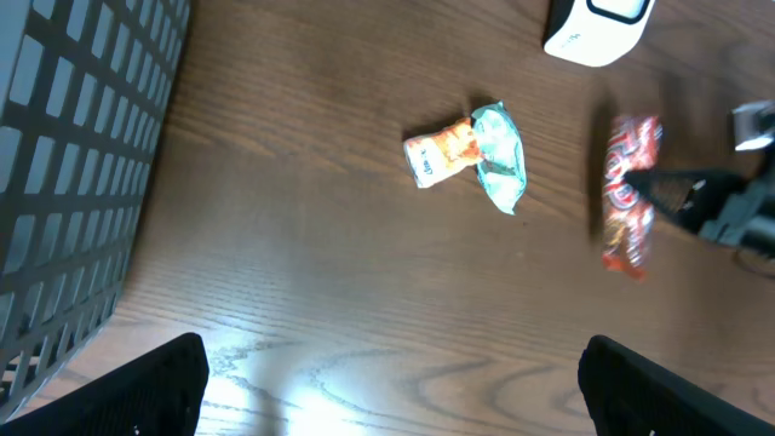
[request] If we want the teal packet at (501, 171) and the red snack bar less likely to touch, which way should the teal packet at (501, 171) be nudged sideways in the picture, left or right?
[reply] left
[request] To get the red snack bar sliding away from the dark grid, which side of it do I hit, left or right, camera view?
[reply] left
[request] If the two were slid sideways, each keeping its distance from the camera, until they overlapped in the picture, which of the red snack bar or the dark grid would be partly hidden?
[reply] the red snack bar
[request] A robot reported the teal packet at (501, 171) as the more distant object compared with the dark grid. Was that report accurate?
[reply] yes
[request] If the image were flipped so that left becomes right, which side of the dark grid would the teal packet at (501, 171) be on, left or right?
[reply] left
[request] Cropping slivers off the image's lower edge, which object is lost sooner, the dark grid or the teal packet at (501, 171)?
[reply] the dark grid
